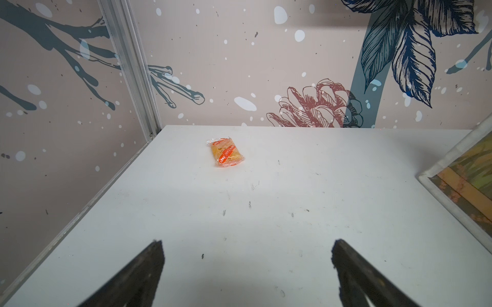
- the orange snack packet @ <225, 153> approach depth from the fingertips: 235 millimeters
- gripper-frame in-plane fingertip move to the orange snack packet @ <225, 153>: left 37 millimeters / down 70 millimeters
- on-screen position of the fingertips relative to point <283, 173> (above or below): below
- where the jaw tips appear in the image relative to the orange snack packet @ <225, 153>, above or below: below
